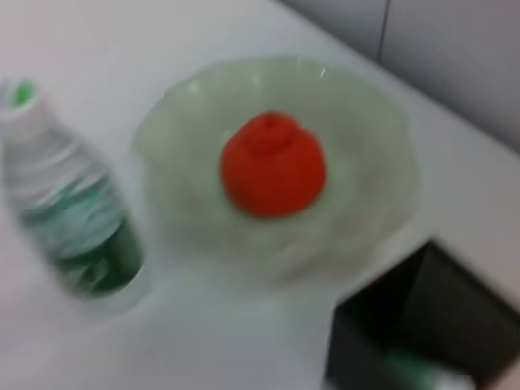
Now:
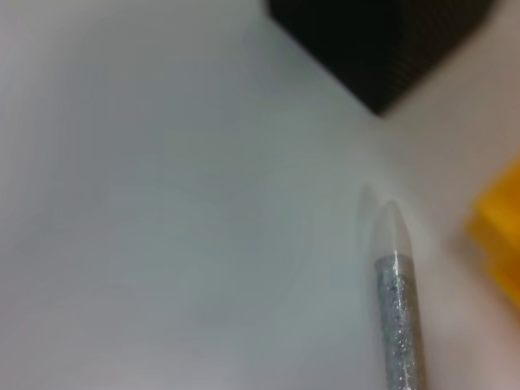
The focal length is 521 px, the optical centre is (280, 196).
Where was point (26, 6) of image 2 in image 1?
[143, 369]
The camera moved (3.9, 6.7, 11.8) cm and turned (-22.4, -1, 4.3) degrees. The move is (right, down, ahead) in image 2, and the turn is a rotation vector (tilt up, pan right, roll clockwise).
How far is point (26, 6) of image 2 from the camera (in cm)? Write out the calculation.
Match in image 1: (143, 369)
Lens distortion: small
Without the rotation = (143, 369) rotated by (22.4, 1, -4.3) degrees = (165, 168)
Disparity in y = 168 − 6 = 162 px
Pixels from centre = 168 − 196 = -28 px
Depth = (focal length × move down − pixels from centre × move ahead) / disparity = (521 × 6.7 − (-28) × 11.8) / 162 = (3490.7 − (-330.4)) / 162 = 3821.1 / 162 = 23.6 cm
